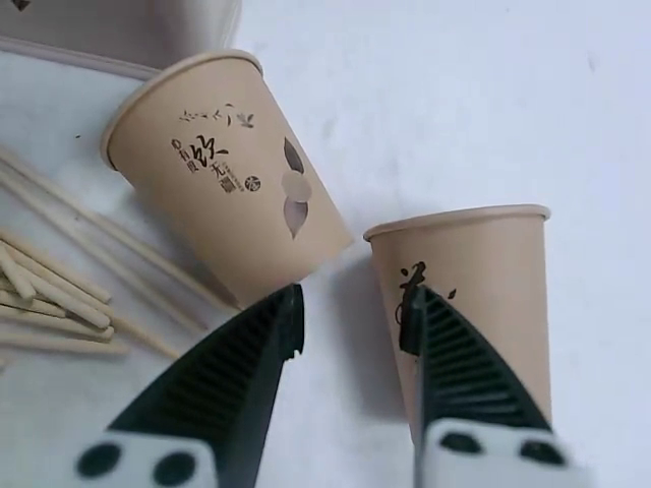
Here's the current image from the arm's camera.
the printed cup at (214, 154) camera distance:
15 centimeters
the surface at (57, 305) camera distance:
20 centimeters
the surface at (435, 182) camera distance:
24 centimeters
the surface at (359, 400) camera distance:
21 centimeters
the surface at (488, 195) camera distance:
24 centimeters
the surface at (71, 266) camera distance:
21 centimeters
